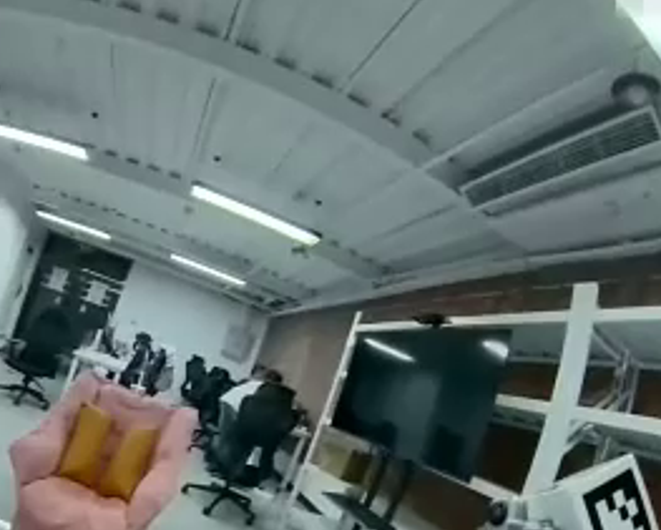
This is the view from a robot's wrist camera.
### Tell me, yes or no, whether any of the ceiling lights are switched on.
Yes, they are lit.

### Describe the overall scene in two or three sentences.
This is a tilted view of an office-like room with a pale ceiling, long strip lights and a ceiling vent. A pink armchair with two mustard-yellow cushions is at the lower left, with black office chairs and desks behind it. On the right, a large dark screen stands in front of white shelving, and part of a black-and-white patterned marker shows in the bottom corner.

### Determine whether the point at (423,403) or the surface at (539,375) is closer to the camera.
the point at (423,403)

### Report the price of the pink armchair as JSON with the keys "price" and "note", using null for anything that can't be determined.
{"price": null, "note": "The photo doesn't show what the armchair cost, so I can't tell."}

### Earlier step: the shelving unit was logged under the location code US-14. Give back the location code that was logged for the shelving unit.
US-14

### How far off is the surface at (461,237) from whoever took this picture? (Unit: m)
3.52 m

